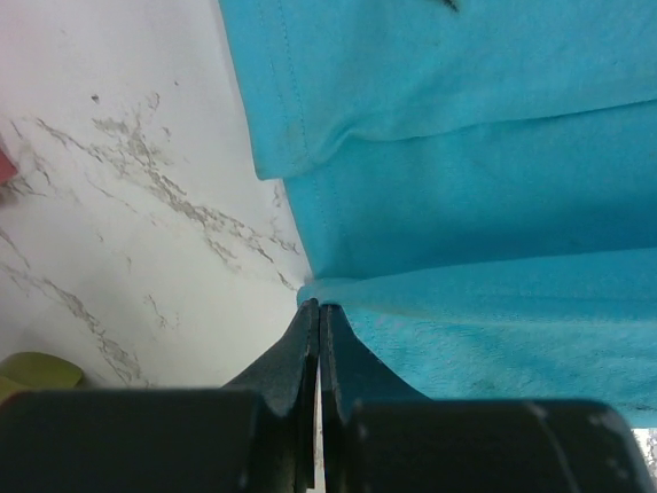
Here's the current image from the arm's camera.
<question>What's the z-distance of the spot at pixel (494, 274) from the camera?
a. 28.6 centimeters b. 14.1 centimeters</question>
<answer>b.</answer>
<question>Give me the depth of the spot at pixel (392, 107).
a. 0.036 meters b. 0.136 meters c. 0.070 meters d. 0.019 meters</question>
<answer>b.</answer>
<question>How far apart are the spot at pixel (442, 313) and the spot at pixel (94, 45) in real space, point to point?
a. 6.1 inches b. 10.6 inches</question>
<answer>a.</answer>
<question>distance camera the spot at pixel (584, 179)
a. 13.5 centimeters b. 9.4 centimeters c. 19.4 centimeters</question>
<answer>a.</answer>
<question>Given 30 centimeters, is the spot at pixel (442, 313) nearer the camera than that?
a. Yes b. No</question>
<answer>a.</answer>
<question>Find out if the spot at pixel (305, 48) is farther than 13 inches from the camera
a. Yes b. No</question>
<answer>b.</answer>
